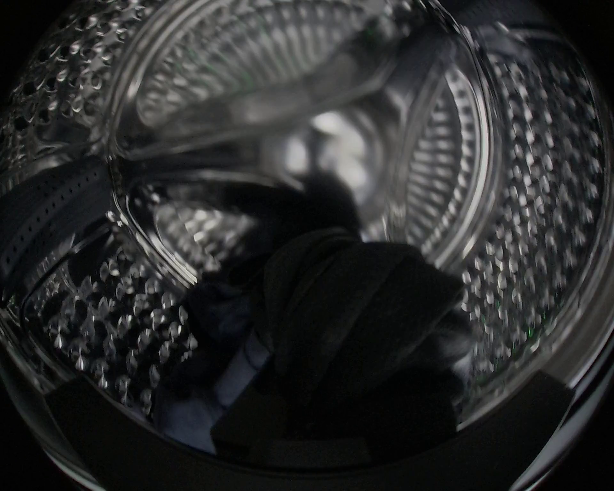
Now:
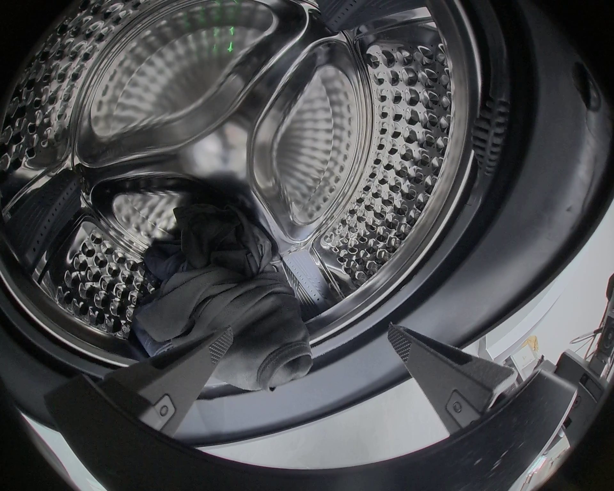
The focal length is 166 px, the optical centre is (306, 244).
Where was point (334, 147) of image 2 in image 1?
[465, 171]
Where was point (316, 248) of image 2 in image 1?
hidden
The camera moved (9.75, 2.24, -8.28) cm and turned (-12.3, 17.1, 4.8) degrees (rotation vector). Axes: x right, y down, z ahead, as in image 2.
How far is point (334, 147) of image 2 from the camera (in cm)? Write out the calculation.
Match in image 1: (465, 171)
Lens distortion: too large to triangulate
Depth by eye: about 26.0 cm
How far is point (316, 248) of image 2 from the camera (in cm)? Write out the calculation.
Match in image 1: hidden, so can't triangulate
Depth by eye: about 38.6 cm
